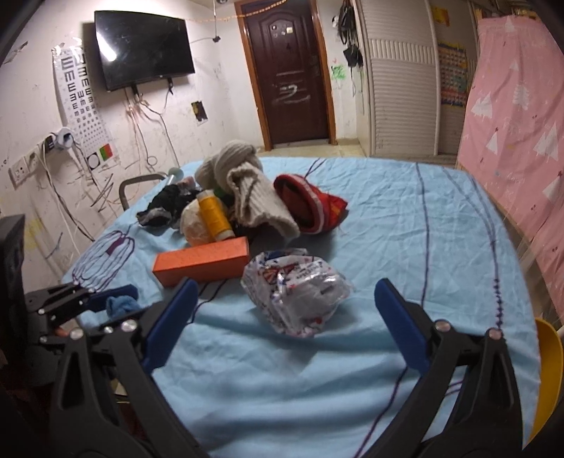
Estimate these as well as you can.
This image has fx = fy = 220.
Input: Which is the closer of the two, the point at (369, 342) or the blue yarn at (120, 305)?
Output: the point at (369, 342)
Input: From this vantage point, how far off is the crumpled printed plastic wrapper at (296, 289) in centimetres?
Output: 12.9 cm
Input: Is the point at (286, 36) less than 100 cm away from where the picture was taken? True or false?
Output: false
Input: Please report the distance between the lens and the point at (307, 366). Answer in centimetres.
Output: 11.0 cm
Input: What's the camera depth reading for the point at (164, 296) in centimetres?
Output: 16.7 cm
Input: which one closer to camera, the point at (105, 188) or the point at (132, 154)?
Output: the point at (105, 188)
